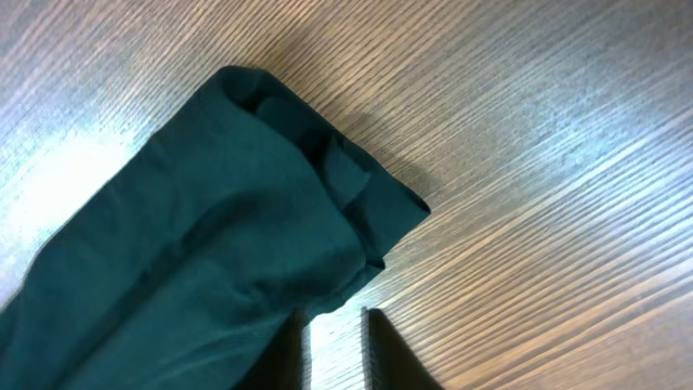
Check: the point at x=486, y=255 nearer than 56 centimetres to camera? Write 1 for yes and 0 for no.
1
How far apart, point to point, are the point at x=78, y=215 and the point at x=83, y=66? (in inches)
It comes to 3.8 inches.
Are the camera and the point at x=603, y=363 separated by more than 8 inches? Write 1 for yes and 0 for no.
1
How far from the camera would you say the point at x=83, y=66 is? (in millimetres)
Around 186 millimetres.
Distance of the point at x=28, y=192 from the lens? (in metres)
The camera is 0.218 metres from the point at x=28, y=192.
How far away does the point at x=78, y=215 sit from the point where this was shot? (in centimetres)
Approximately 22.4 centimetres.
